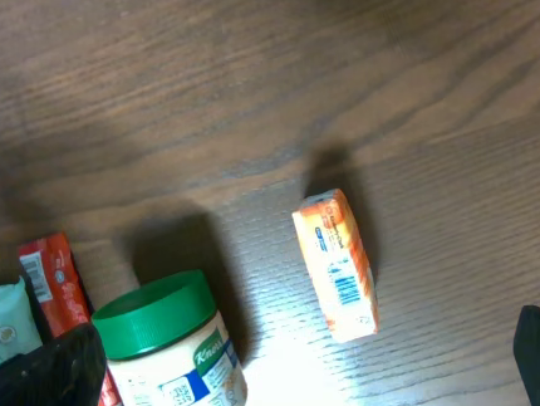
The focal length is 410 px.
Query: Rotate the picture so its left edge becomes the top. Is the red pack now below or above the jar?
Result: Above.
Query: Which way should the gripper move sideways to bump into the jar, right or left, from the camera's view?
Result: Left.
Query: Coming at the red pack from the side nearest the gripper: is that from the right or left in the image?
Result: Right.
